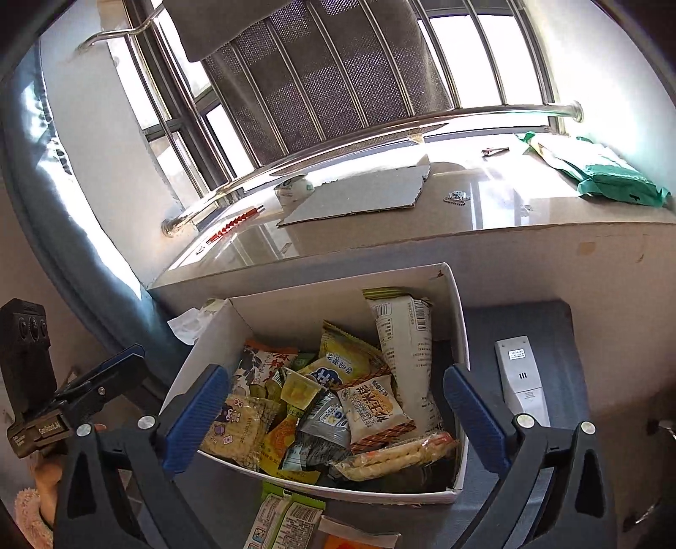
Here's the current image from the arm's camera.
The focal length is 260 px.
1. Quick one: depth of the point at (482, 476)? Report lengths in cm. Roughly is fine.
Close to 17 centimeters.
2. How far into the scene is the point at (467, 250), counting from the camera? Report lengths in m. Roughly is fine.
0.27 meters or so.
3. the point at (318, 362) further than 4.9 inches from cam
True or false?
true
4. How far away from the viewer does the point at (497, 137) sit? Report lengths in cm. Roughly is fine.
Looks like 52 centimeters.
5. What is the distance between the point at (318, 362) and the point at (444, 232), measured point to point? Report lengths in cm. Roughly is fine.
Close to 21 centimeters.
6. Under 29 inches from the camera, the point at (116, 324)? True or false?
true
